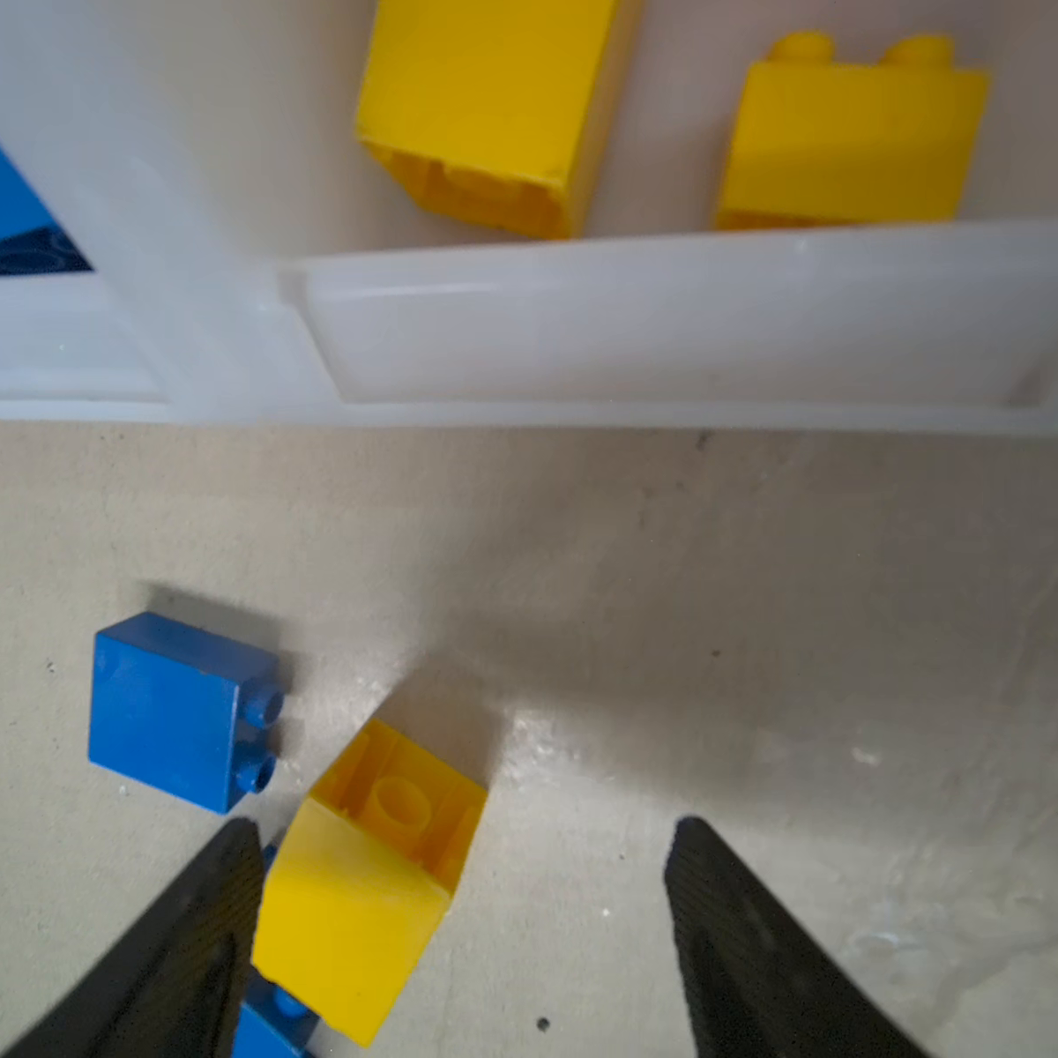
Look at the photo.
(1) Could a parallel gripper set to 7.4 cm close around the blue lego at (184,689)? Write 1 for yes and 0 for no.
Solution: 1
(2) What's the actual width across the yellow block at (366,872)? No need to be exact.
Solution: ~3 cm.
(3) How far into the scene is the yellow brick at (854,141), counting from the camera? No need to be exact.
Solution: ~8 cm.
(4) What distance separates the blue lego at (184,689) from the yellow block at (366,872)? No need to be exact.
Solution: ~6 cm.
